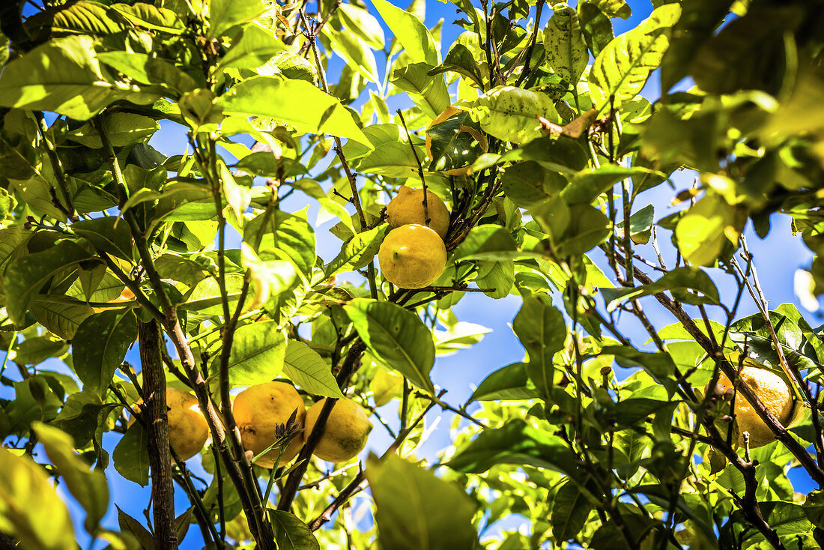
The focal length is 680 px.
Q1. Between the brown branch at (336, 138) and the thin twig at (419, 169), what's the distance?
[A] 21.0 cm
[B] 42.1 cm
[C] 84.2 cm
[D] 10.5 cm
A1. [D] 10.5 cm

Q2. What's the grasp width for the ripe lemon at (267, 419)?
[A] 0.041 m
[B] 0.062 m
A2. [B] 0.062 m

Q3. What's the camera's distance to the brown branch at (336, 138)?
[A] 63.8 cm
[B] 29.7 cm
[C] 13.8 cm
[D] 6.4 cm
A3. [A] 63.8 cm

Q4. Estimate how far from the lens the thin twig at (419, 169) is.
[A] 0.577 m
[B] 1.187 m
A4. [A] 0.577 m

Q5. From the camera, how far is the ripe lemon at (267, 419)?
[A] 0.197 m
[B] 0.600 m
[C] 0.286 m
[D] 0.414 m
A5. [B] 0.600 m

